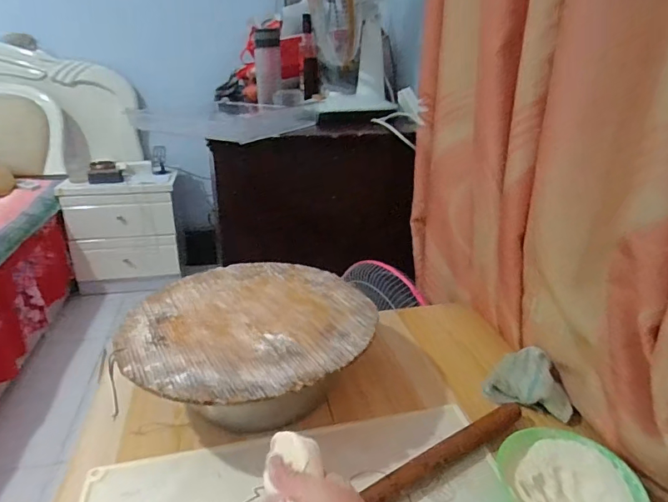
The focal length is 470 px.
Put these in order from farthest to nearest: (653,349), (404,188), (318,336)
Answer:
(404,188) > (318,336) > (653,349)

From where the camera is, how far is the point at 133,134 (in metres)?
2.20

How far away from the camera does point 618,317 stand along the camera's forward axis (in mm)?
549

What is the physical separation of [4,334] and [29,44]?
1420 millimetres

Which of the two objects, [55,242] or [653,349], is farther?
[55,242]

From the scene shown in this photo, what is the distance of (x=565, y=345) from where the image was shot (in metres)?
0.68

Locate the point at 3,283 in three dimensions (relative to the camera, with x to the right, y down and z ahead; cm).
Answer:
(-99.9, 9.7, 141.4)

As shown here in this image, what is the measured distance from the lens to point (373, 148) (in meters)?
1.29

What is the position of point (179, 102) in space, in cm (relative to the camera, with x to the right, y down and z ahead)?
(-71.4, -68.3, 215.9)

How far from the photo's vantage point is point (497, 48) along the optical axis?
726 mm

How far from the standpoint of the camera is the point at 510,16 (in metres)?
0.69

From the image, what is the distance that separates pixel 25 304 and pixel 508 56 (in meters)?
1.61

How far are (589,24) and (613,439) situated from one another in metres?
0.51

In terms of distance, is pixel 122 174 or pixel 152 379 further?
pixel 122 174

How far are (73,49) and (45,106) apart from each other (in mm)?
329

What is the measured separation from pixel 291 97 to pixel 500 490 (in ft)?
3.73

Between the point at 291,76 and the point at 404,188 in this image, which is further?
the point at 291,76

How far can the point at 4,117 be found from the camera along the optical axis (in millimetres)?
1991

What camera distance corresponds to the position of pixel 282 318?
26.84 inches

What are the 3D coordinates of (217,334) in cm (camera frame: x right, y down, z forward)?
(-15.9, 11.4, 63.9)

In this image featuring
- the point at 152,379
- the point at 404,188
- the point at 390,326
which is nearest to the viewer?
the point at 152,379

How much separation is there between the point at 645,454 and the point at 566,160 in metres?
0.36

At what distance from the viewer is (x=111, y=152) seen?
7.193 ft
